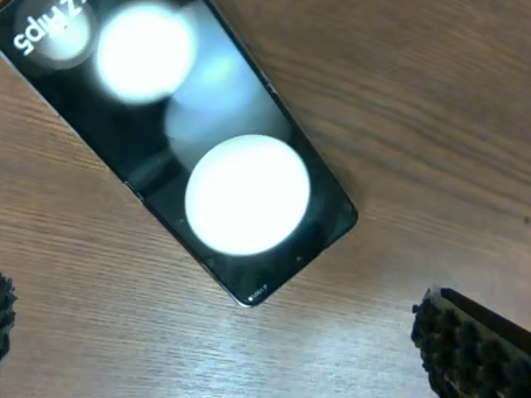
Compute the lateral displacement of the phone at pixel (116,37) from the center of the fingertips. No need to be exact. Left 39 mm.
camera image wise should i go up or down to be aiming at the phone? Up.
